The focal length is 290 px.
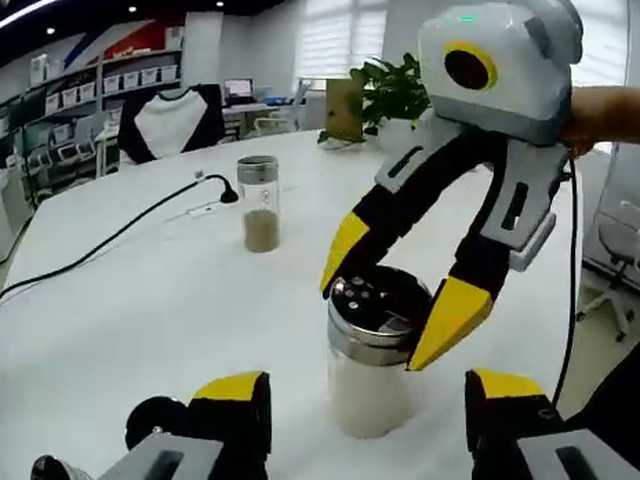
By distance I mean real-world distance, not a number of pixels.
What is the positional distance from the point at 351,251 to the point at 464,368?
6.74 inches

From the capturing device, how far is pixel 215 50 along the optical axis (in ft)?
12.870

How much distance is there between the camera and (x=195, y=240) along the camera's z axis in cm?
42.5

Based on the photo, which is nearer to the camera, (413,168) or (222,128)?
(413,168)

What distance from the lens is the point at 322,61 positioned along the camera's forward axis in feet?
10.916

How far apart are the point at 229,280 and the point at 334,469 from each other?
24.4 cm

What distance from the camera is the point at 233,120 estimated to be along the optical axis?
3.766 meters

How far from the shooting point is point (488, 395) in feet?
0.245

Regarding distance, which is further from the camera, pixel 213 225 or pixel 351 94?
pixel 351 94

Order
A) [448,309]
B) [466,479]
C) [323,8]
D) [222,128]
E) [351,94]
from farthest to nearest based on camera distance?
[323,8] → [222,128] → [351,94] → [466,479] → [448,309]

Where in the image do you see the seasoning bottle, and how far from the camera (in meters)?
(370, 374), 0.133 meters

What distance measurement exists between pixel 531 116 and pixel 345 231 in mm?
113

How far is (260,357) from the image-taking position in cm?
24.3

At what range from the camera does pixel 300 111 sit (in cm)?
266.7

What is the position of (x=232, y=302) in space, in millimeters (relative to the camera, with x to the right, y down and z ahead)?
(-99, 68, 307)

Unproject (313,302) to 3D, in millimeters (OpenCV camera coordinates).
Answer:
(-8, 67, 308)

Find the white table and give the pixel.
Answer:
[127, 305]

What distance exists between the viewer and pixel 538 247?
3.91 inches

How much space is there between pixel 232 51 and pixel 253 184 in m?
5.319

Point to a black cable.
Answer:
(100, 243)
